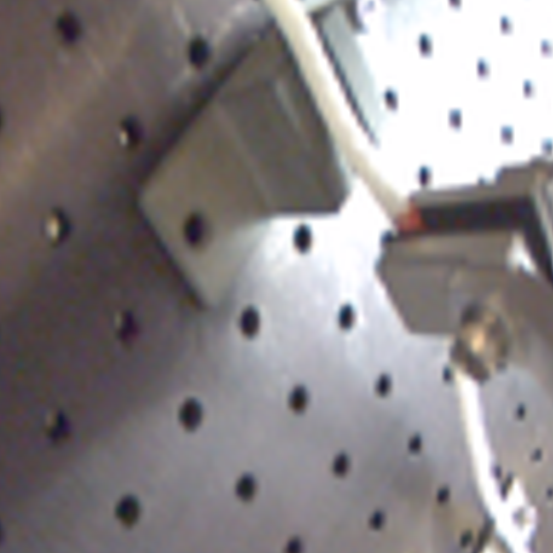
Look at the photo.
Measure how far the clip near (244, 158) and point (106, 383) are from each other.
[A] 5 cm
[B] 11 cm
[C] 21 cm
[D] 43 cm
[A]

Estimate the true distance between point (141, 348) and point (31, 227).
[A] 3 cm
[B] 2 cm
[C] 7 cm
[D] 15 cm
[A]

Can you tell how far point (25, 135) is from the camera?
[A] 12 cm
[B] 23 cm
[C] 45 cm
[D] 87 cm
[A]

